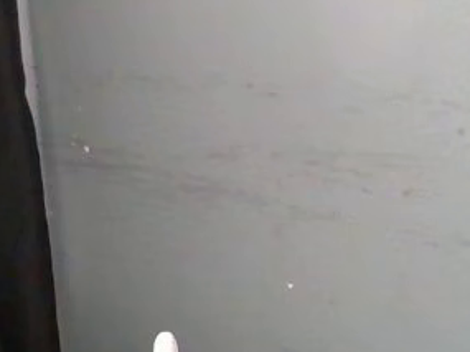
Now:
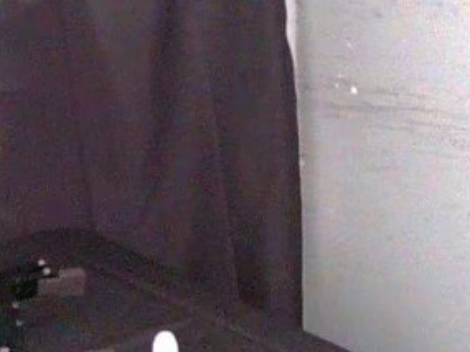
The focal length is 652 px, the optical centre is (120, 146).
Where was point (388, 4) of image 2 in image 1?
[107, 75]
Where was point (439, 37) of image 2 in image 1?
[147, 106]
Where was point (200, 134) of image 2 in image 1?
out of view
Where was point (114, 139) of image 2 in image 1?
out of view
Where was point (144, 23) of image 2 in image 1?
out of view
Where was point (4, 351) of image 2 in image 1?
out of view
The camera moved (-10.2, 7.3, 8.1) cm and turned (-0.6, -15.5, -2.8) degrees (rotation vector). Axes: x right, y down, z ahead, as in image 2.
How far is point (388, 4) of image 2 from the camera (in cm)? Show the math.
Match in image 1: (107, 75)
Lens distortion: small
Without the rotation = (107, 75) rotated by (0.6, 15.5, 2.8) degrees = (291, 69)
Shift in x = 291 - 388 = -97 px
Pixels from centre = 291 - 120 = 171 px
Depth = (focal length * move right - pixels from centre * move ahead) / shift = (652 * (-10.2) - 171 * 8.1) / (-97) = (-6650.4 - 1385.1) / (-97) = -8035.5 / (-97) = 82.8 cm
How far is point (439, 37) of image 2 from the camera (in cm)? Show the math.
Match in image 1: (147, 106)
Lens distortion: small
Without the rotation = (147, 106) rotated by (0.6, 15.5, 2.8) degrees = (332, 103)
Shift in x = 332 - 439 = -107 px
Pixels from centre = 332 - 120 = 212 px
Depth = (focal length * move right - pixels from centre * move ahead) / shift = (652 * (-10.2) - 212 * 8.1) / (-107) = (-6650.4 - 1717.2) / (-107) = -8367.6 / (-107) = 78.2 cm
